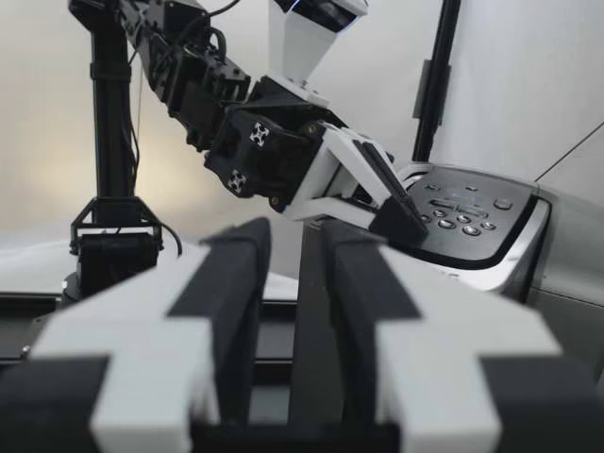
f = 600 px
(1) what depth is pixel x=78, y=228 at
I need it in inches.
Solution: 25.8 in
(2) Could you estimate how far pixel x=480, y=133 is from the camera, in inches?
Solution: 36.6 in
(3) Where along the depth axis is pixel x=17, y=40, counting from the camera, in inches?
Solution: 33.4 in
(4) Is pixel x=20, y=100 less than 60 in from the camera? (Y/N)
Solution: Y
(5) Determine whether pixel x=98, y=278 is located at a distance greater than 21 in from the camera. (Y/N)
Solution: Y
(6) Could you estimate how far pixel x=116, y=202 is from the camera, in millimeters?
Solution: 663 mm
